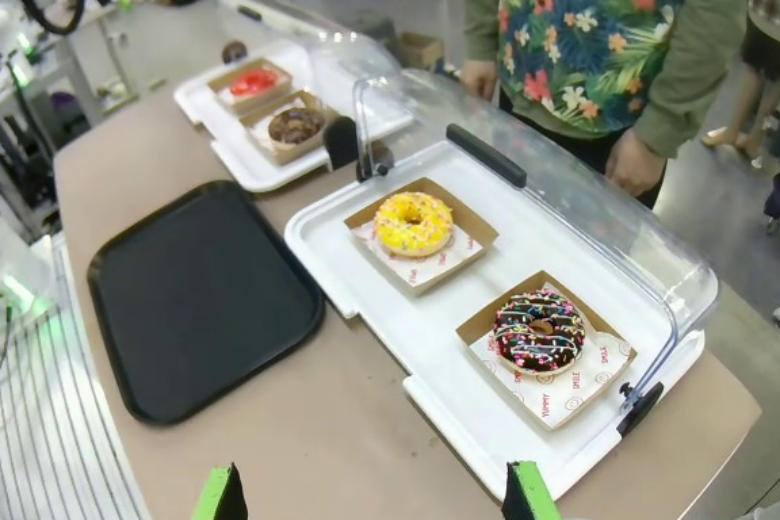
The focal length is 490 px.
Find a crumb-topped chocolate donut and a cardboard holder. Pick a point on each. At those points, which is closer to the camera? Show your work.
Crumb-topped chocolate donut: pixel (538, 329), depth ≈ 47.5 cm
Cardboard holder: pixel (478, 229), depth ≈ 57.7 cm
Depths: 47.5 < 57.7
Closer to the camera: crumb-topped chocolate donut
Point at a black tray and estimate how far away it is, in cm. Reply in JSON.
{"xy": [202, 295], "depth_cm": 58.0}
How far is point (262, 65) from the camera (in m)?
0.881
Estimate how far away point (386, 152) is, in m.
0.622
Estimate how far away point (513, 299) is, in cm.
49.8
